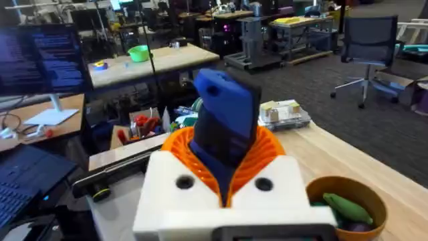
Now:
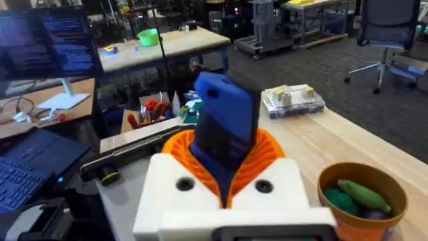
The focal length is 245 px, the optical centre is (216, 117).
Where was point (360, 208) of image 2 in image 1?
[344, 221]
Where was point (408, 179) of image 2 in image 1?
[390, 191]
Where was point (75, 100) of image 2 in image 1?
[63, 115]
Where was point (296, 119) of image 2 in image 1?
[283, 134]
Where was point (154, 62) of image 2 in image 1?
[144, 78]
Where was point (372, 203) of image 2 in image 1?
[356, 216]
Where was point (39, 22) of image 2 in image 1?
[29, 39]
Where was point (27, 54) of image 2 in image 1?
[15, 70]
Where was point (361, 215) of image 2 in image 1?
[345, 228]
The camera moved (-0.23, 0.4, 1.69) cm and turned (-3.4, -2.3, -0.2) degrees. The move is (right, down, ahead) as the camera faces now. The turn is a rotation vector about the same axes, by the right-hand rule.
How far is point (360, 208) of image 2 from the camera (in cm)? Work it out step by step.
Same point in image 1: (344, 221)
Lens distortion: small
Corrected for the turn = (344, 221) rotated by (3.4, 2.3, 0.2) degrees = (353, 207)
Disparity in x = 353 - 360 = -7 px, too small to triangulate
Depth by eye ≈ 45.6 cm
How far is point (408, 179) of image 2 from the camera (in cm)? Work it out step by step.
Same point in image 1: (390, 191)
Lens distortion: small
Corrected for the turn = (390, 191) rotated by (3.4, 2.3, 0.2) degrees = (402, 178)
Disparity in x = 402 - 408 = -6 px, too small to triangulate
Depth by eye ≈ 56.2 cm
